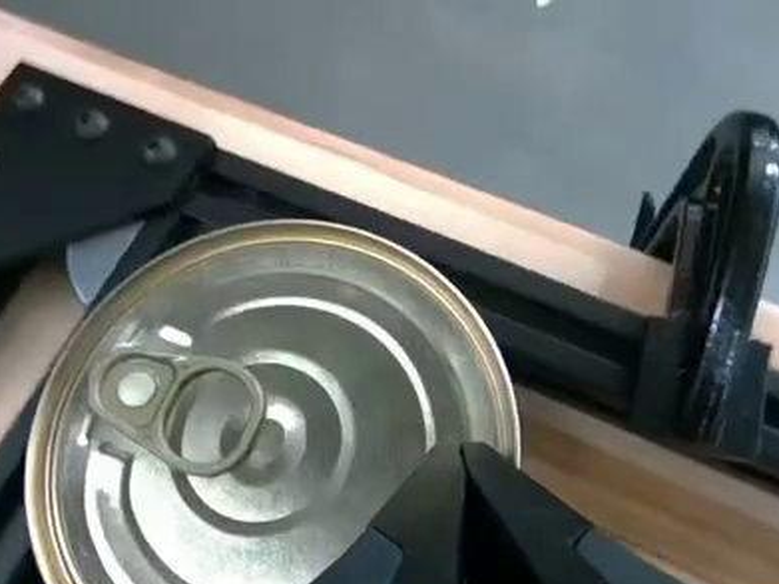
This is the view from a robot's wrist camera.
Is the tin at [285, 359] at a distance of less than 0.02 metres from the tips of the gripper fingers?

no

